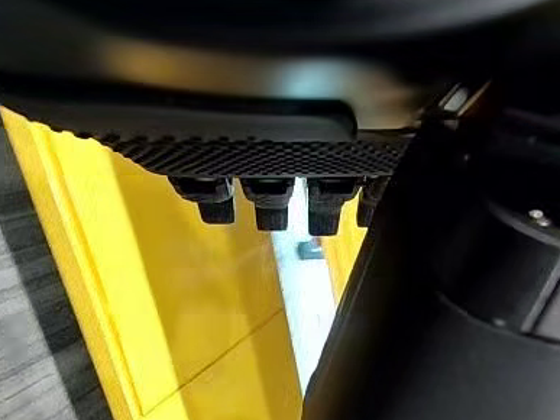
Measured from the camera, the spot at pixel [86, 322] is 60.6cm away.
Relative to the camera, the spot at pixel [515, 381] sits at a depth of 5.9cm.
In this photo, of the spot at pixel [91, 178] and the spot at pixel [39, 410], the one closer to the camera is the spot at pixel [91, 178].
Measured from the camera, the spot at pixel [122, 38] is 5.4cm away.
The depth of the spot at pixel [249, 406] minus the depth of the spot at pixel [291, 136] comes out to 77.6cm.
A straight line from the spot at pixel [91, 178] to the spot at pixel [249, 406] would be 53.3cm long.
